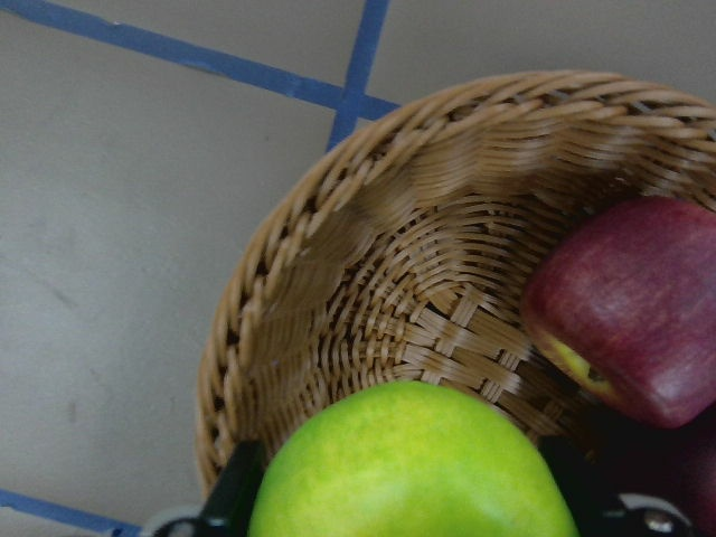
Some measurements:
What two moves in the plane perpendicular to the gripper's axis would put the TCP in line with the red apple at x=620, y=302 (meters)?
right: 0.073, up: 0.045
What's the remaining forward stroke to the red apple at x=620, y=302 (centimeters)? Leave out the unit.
1.6
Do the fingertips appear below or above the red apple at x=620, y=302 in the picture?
below
